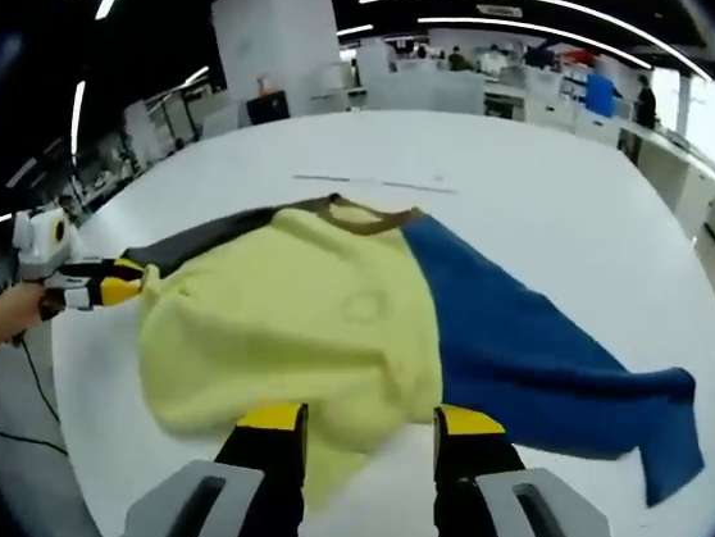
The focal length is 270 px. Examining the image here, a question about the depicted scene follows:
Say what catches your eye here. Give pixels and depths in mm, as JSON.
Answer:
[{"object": "blue sleeve", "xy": [542, 355], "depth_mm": 148}, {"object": "brown collar", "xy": [356, 217], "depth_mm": 306}]

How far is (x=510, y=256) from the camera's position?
9.11 inches

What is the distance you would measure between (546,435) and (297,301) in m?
0.211

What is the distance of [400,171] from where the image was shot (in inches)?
16.18

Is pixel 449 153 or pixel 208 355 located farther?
pixel 449 153

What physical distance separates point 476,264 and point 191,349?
0.242m

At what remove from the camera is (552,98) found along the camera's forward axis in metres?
1.289

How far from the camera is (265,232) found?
315 mm

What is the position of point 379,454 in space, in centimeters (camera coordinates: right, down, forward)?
(1.2, 10.5, 12.8)

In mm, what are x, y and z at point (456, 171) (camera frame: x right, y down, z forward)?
(154, -154, 389)

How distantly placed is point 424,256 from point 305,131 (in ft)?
2.442

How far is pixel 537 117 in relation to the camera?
143.4 cm

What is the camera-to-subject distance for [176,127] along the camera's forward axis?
13.362 ft

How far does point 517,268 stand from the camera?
219 millimetres

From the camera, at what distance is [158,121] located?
12.218ft

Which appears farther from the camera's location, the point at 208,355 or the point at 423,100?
the point at 423,100

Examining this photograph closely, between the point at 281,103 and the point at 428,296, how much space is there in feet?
9.345

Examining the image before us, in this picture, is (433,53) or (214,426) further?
(433,53)
